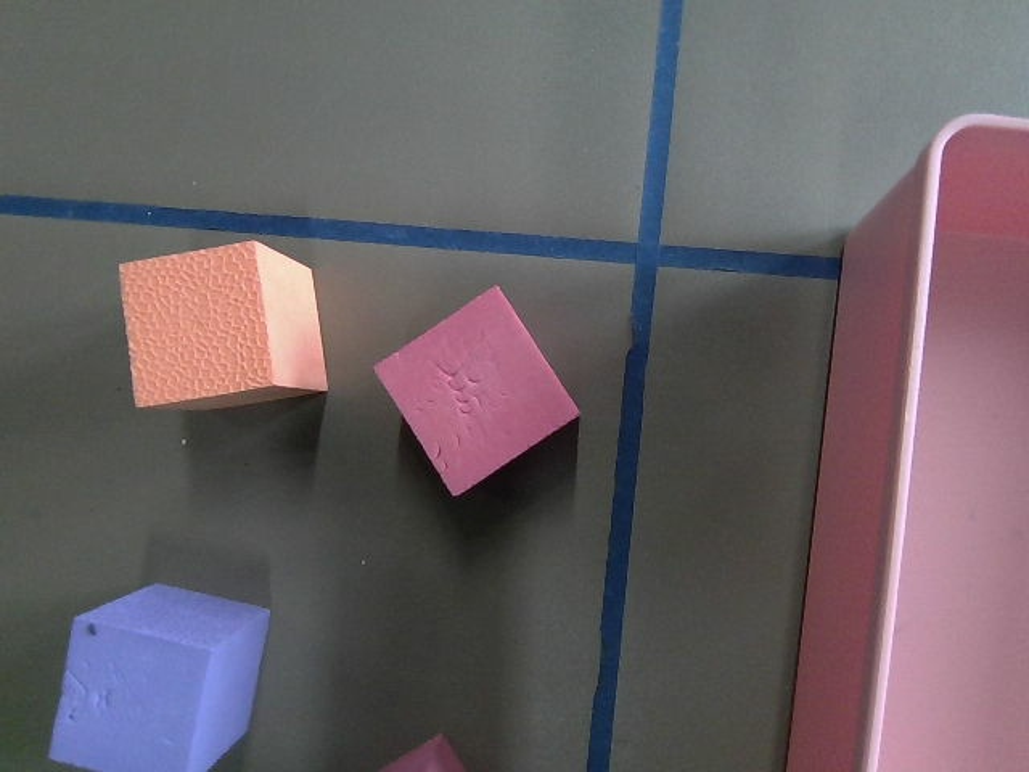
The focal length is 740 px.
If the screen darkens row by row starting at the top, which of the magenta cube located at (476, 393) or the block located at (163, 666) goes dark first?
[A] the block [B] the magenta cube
[B]
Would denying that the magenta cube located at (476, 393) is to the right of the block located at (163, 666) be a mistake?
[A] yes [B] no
[A]
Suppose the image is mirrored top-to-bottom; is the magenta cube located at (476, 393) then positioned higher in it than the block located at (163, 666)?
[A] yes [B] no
[B]
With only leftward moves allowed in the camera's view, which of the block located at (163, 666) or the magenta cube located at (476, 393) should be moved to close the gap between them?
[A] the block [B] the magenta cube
[B]
